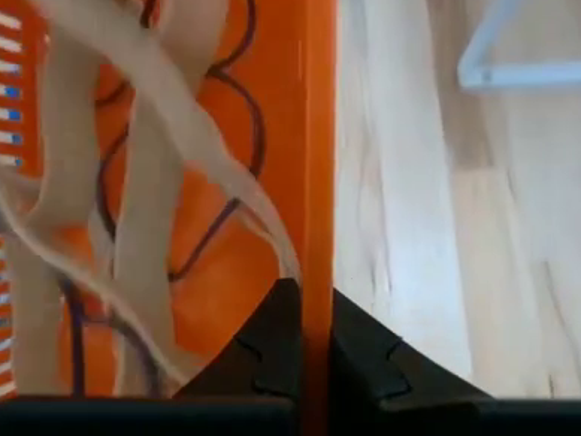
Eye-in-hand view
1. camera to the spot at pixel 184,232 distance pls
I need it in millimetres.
151
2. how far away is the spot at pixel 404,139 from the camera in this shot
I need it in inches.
13.3
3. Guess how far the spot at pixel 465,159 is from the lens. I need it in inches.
13.1
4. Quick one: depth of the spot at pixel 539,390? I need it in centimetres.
30.1
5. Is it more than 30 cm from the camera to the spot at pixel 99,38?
no
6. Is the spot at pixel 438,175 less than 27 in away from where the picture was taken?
yes
